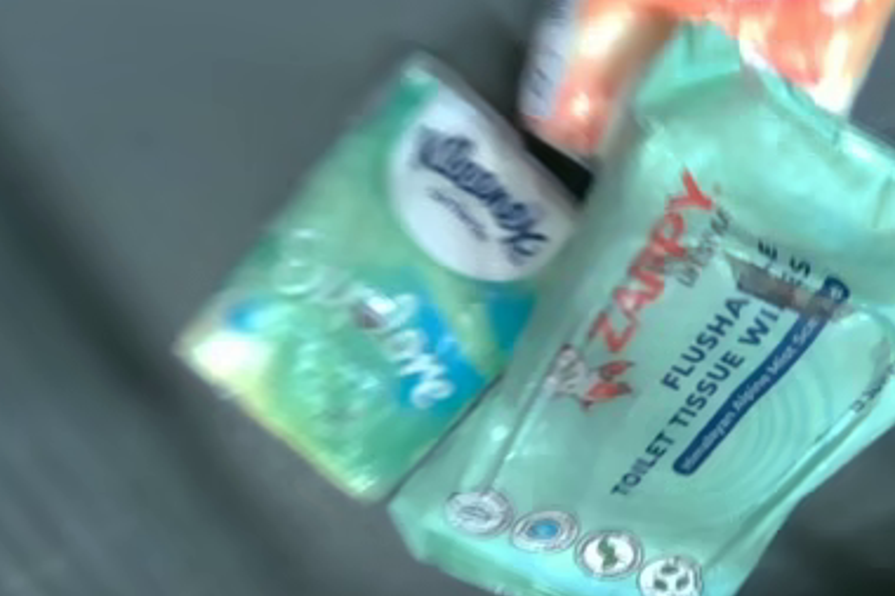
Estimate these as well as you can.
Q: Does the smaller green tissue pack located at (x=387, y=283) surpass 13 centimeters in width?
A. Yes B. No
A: B. No
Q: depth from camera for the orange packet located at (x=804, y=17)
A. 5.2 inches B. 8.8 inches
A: A. 5.2 inches
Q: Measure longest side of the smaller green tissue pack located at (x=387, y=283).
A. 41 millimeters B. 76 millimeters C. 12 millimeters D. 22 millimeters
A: B. 76 millimeters
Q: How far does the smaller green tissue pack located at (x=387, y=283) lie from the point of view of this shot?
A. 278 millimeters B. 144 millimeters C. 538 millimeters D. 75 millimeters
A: B. 144 millimeters
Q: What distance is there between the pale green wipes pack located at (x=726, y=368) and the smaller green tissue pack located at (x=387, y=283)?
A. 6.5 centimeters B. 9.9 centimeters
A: A. 6.5 centimeters
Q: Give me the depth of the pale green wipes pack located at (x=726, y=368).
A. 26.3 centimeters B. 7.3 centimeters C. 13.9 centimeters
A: C. 13.9 centimeters
